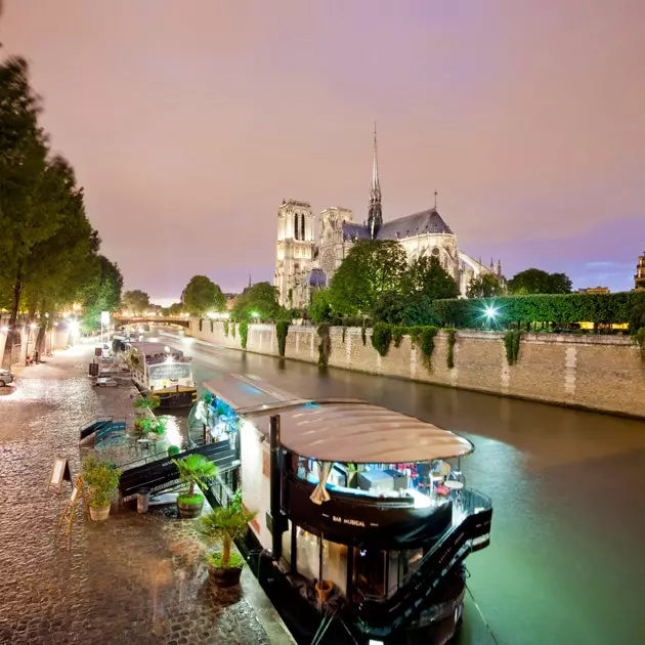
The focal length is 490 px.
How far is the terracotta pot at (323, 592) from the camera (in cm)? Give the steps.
Edge pixels: (323, 580), (323, 602)
True size ~ 33.8 cm
Size in pixels = 602 - 580 = 22 px
Depth = focal length * true size / size in pixels = 490 * 33.8 / 22 = 752.8 cm
